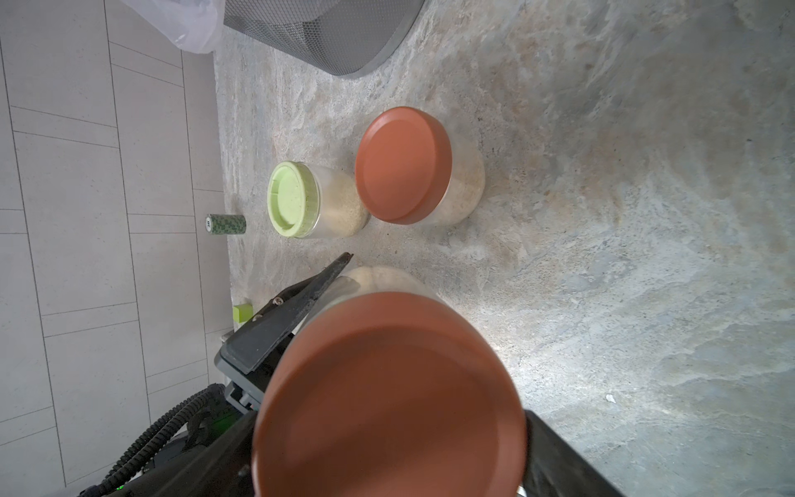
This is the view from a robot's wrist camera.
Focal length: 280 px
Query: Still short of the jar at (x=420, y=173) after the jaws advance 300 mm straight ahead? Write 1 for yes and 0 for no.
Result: 0
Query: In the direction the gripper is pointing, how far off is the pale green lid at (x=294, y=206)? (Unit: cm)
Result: 25.7 cm along the approach axis.
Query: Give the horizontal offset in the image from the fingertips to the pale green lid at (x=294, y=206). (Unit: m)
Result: Looks like 0.110 m left.
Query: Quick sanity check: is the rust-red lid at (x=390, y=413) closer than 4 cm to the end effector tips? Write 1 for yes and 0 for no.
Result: 1
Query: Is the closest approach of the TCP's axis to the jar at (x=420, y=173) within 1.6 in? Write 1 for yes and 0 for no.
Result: 0
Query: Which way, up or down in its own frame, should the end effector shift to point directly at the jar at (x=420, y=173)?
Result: You'd move up.
